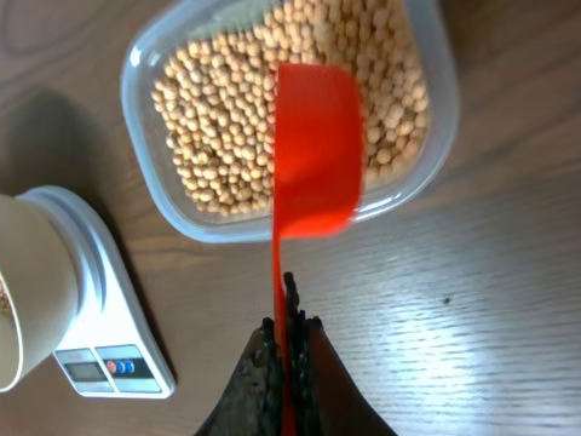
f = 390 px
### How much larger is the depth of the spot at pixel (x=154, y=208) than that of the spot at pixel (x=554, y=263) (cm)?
roughly 11.4 centimetres

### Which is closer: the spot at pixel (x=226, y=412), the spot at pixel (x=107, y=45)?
the spot at pixel (x=226, y=412)

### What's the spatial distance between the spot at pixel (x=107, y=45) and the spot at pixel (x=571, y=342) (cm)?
roughly 36.2 centimetres

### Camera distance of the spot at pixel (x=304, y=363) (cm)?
roughly 7.4 centimetres

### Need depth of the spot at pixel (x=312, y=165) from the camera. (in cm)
roughly 11.5 centimetres

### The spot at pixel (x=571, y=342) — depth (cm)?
roughly 21.1 centimetres

